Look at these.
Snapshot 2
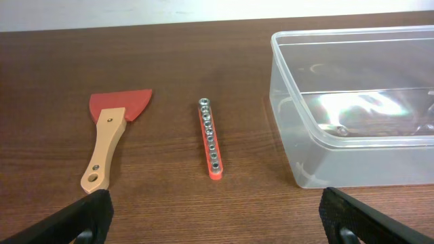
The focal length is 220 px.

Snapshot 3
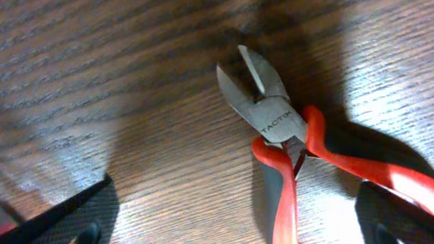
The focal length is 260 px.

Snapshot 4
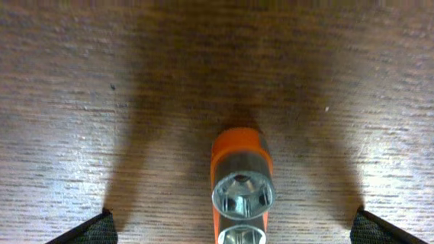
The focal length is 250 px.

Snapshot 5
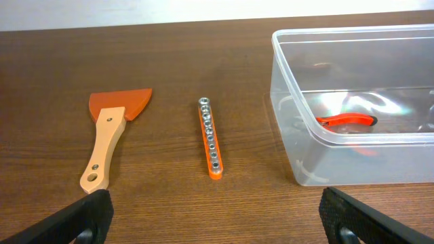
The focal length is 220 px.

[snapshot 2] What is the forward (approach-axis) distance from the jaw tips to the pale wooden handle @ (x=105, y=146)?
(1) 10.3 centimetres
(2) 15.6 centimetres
2
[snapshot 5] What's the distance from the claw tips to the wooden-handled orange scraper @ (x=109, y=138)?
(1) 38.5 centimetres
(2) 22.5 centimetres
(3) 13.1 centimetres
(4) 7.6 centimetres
2
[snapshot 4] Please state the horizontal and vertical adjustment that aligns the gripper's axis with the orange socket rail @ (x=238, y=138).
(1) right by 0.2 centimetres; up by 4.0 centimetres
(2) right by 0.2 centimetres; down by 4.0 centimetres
1
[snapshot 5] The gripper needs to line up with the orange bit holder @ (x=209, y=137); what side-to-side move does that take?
Left by 1.0 centimetres
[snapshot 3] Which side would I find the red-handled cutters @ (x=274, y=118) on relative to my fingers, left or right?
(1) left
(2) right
2
